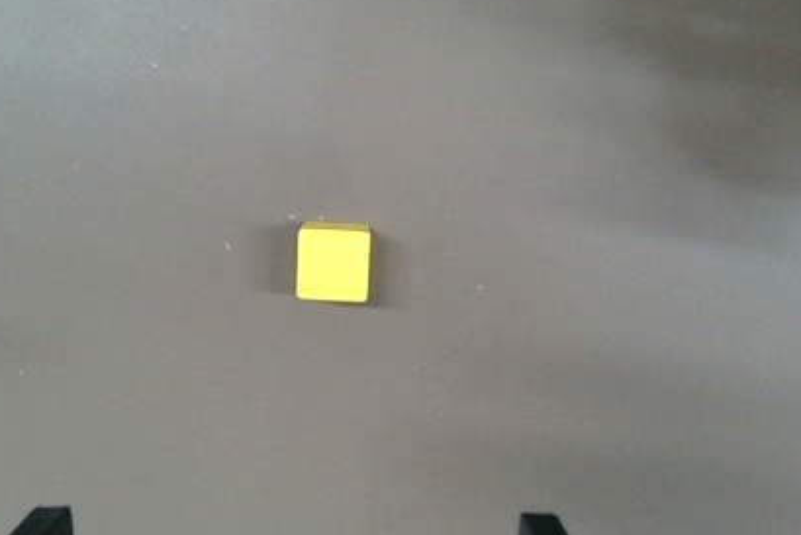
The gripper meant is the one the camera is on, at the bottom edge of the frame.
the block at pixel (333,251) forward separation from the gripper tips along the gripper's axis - 37 cm
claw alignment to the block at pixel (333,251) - right 0 cm, then up 2 cm
